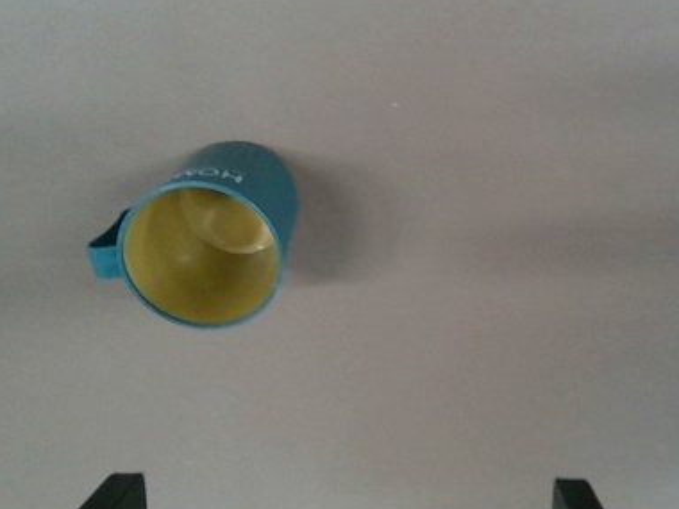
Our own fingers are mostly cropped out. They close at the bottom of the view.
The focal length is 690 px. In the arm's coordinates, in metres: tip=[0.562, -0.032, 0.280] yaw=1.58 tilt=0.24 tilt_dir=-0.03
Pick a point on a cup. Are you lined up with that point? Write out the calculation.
Cup: pixel (204, 236)
Going straight down, the gripper lands at: (383, 177)
Offset right in the picture ≈ -0.115 m
Offset up in the picture ≈ -0.038 m
Picture right, in the arm's axes = (cos(yaw), sin(yaw)) = (cos(1.58), sin(1.58)) = (-0.009, 1.000)
Picture up, in the arm's axes = (-sin(yaw), cos(yaw)) = (-1.000, -0.009)
Move = offset right × picture right + offset up × picture up = -0.115 × (-0.009, 1.000) + (-0.038) × (-1.000, -0.009) = (0.039, -0.115) m
New position = tip + move = (0.562, -0.032) + (0.039, -0.115) = (0.601, -0.147) m
Distance to move = √(0.039² + (-0.115)²) = 0.121 m
Lined up (within 0.02 m)? 0.121 ≥ 0.02, so no
